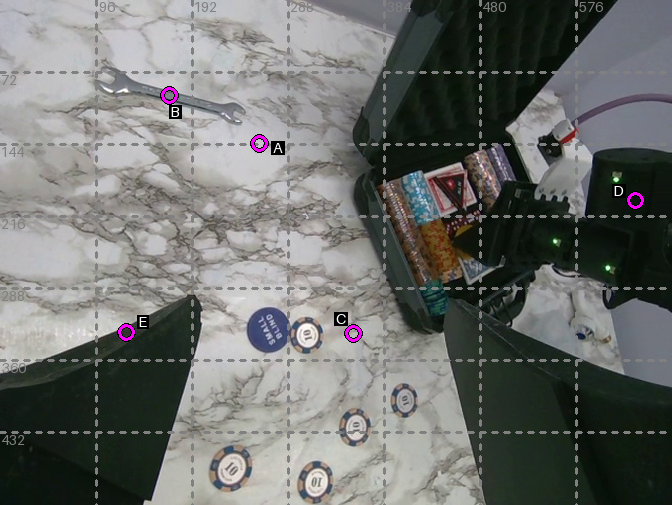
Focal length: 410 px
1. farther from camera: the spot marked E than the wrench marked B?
no
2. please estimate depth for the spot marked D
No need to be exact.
35 cm
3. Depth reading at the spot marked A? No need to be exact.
48 cm
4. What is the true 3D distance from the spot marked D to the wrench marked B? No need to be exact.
46 cm
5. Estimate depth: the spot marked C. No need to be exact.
49 cm
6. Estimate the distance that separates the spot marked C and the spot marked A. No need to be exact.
25 cm
